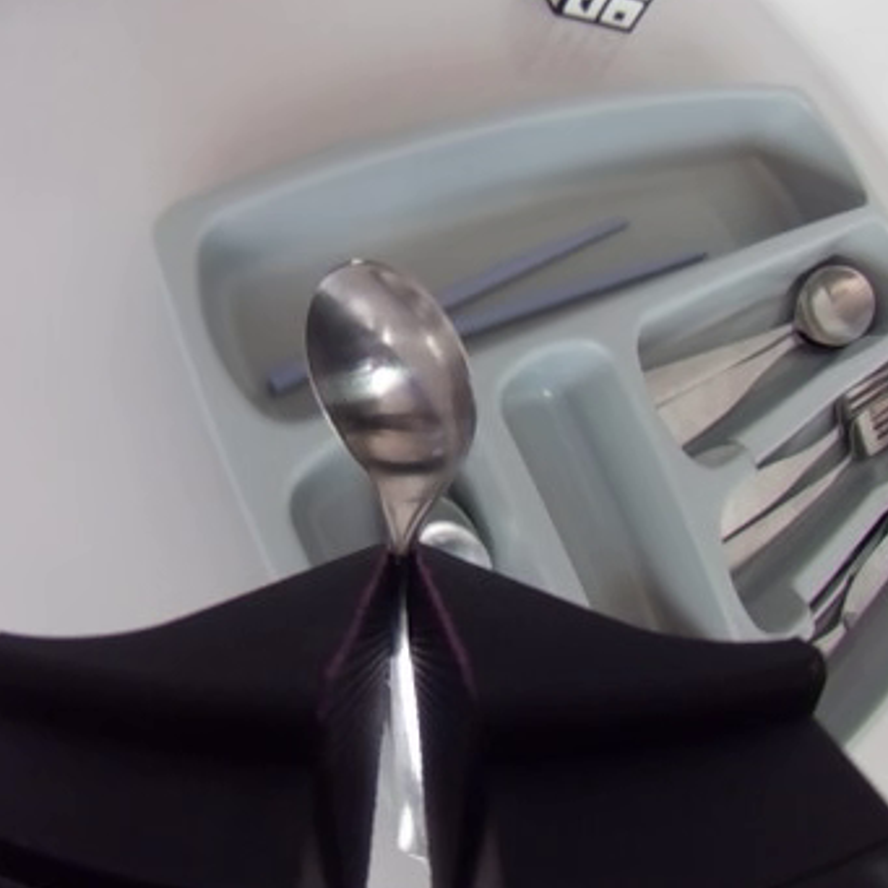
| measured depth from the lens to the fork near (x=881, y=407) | 252 mm. |
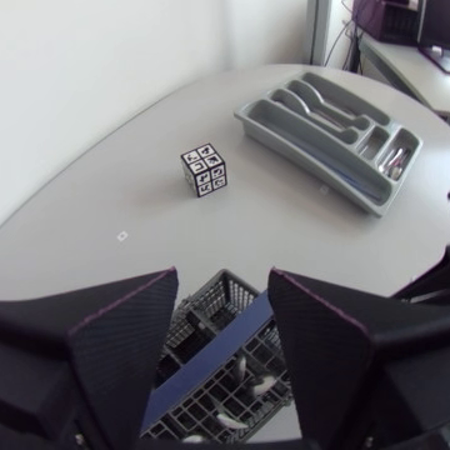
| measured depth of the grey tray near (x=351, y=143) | 550 mm. |
